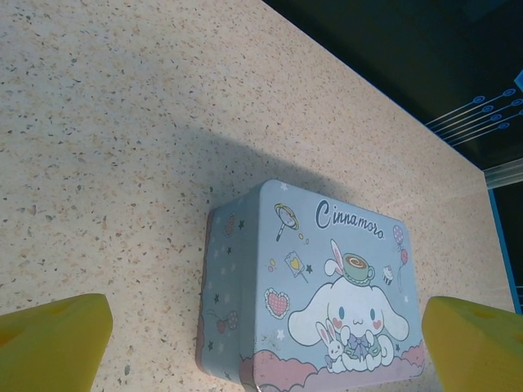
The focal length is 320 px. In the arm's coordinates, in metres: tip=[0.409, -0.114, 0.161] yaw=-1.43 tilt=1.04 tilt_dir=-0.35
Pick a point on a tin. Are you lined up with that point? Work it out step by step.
Tin: pixel (327, 294)
Spot straight below the gripper: (121, 318)
Error right in the picture ≈ 0.109 m
Error up in the picture ≈ 0.018 m
Picture right, in the arm's axes = (cos(yaw), sin(yaw)) = (cos(-1.43), sin(-1.43)) = (0.140, -0.990)
Picture up, in the arm's axes = (-sin(yaw), cos(yaw)) = (0.990, 0.140)
Move = error right × picture right + error up × picture up = 0.109 × (0.140, -0.990) + 0.018 × (0.990, 0.140) = (0.033, -0.105) m
New position = tip + move = (0.409, -0.114) + (0.033, -0.105) = (0.442, -0.219) m
Distance to move = √(0.033² + (-0.105)²) = 0.110 m
Lined up (within 0.02 m)? 0.110 ≥ 0.02, so no
